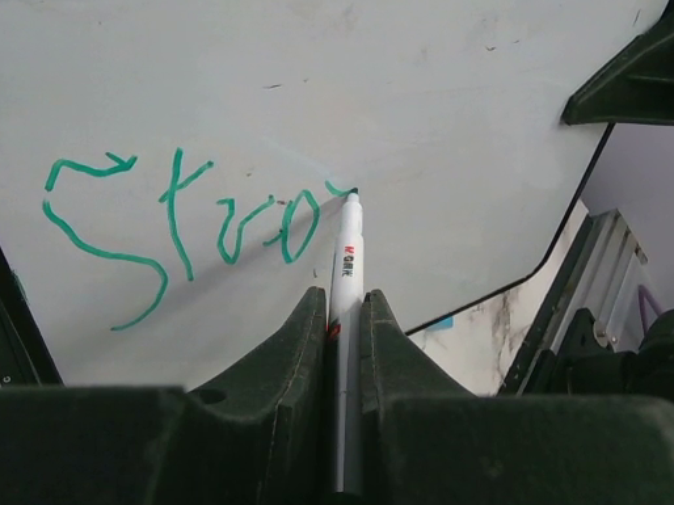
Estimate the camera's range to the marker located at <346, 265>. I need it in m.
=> about 0.159 metres
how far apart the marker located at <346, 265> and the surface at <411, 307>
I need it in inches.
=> about 5.7 inches
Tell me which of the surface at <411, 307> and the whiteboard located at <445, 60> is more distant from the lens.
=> the surface at <411, 307>
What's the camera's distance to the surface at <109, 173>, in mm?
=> about 151 millimetres
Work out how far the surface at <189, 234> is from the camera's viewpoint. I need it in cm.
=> about 18.0 centimetres
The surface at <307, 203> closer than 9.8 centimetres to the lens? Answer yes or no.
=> no
